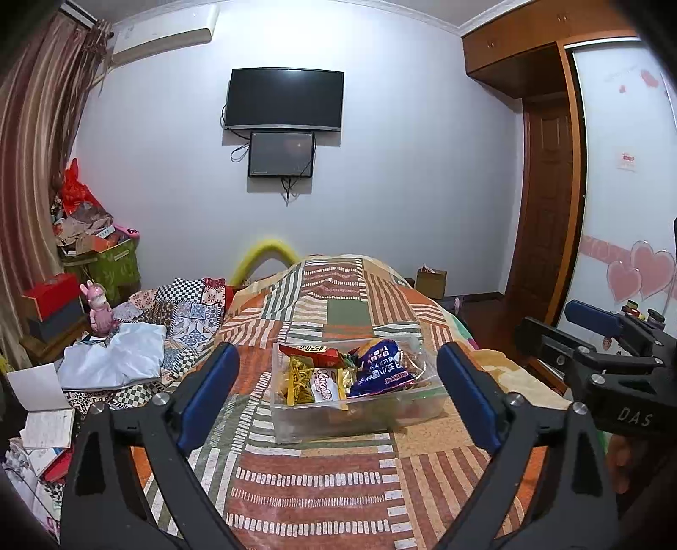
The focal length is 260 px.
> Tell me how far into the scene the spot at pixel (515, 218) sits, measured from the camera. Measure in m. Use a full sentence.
From where the picture was taken, the spot at pixel (515, 218) is about 1.990 m away.
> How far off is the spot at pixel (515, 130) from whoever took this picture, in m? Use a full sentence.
From the viewpoint of this photo, the spot at pixel (515, 130) is 1.759 m away.
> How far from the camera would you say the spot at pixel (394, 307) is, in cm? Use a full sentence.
Looking through the camera, the spot at pixel (394, 307) is about 70.0 cm away.
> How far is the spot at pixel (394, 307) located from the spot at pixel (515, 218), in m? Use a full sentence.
The distance from the spot at pixel (394, 307) to the spot at pixel (515, 218) is 2.068 m.
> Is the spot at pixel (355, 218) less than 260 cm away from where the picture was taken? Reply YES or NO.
YES.
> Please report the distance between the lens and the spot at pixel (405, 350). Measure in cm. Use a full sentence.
The spot at pixel (405, 350) lies at roughly 38.4 cm from the camera.
